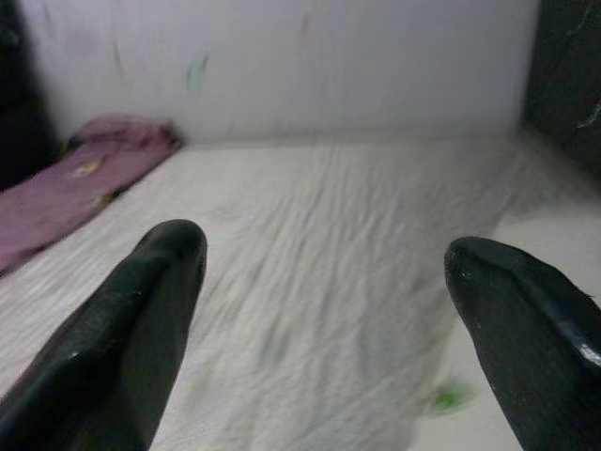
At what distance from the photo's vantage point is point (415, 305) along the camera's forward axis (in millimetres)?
621

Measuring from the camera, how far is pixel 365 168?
1121mm

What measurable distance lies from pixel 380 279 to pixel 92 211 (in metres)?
0.839

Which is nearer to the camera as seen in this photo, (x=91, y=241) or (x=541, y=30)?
(x=91, y=241)

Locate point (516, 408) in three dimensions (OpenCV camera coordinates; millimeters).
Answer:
(41, 35, 73)

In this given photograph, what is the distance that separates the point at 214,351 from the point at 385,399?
0.856ft

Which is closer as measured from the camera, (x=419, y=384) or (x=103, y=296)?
(x=103, y=296)

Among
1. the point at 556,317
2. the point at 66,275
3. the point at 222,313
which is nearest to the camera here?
the point at 556,317

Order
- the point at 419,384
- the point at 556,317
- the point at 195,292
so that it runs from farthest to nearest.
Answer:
the point at 419,384 > the point at 195,292 > the point at 556,317

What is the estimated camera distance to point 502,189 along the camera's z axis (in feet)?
3.003

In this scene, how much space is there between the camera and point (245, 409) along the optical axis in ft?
1.614

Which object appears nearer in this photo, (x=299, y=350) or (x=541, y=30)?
(x=299, y=350)

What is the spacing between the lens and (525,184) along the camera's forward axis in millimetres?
919

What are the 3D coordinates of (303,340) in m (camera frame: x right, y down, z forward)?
(0.004, 0.177, 0.581)

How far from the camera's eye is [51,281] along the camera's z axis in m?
0.814

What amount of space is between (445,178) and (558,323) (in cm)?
100.1

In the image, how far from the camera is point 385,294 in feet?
2.139

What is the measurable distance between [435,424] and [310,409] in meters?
0.181

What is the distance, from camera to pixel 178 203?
3.514 ft

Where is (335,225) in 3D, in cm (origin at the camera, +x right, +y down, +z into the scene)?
(7.8, 0.2, 86.5)

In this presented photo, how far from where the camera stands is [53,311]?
722 millimetres

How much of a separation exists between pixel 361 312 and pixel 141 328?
584mm

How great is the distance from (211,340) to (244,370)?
88 millimetres
